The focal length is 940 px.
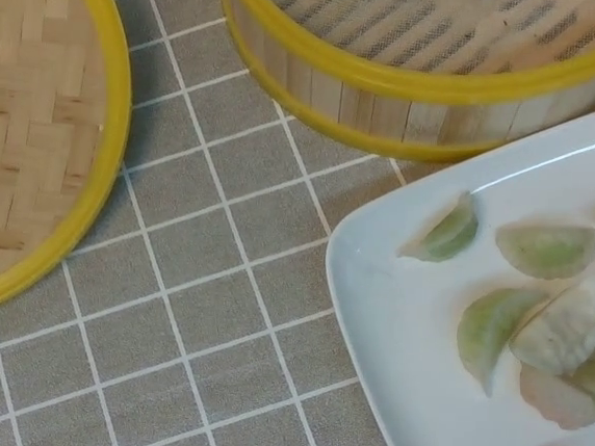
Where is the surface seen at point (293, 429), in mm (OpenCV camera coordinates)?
(-1, 103, 465)

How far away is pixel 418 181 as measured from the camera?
49.9 cm

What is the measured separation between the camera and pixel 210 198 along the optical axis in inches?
20.46

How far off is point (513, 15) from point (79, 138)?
0.800 ft

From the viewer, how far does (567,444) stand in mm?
458

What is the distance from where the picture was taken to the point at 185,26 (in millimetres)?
567

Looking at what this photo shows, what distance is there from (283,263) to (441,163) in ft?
0.337

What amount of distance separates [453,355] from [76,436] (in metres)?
0.193

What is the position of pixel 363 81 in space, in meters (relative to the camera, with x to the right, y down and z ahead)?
(0.031, -0.069, 0.475)

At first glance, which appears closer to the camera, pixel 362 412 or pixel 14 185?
pixel 362 412

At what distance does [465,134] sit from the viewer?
1.664 feet

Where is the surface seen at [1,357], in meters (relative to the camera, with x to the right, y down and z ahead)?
(-0.156, 0.071, 0.479)

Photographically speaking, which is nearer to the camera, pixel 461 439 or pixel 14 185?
pixel 461 439

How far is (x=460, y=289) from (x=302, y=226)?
8.9 cm

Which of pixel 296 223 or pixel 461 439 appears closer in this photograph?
pixel 461 439

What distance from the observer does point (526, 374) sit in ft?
1.501

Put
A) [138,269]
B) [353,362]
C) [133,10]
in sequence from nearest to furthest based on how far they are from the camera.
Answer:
[353,362], [138,269], [133,10]

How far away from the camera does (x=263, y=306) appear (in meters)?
0.493

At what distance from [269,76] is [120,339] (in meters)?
0.168

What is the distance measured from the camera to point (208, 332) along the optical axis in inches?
19.16

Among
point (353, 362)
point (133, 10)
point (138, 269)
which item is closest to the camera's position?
point (353, 362)

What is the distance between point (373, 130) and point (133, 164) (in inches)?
5.27

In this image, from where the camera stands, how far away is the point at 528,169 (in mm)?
516
